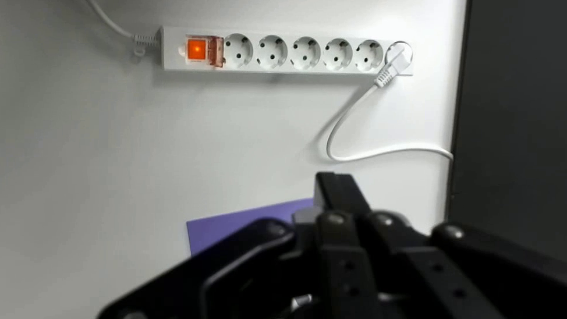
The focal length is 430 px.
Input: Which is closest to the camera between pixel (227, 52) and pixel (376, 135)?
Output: pixel (227, 52)
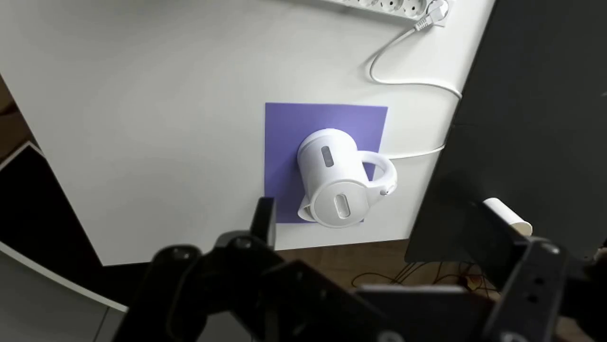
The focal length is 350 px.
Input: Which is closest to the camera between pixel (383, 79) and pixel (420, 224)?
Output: pixel (383, 79)
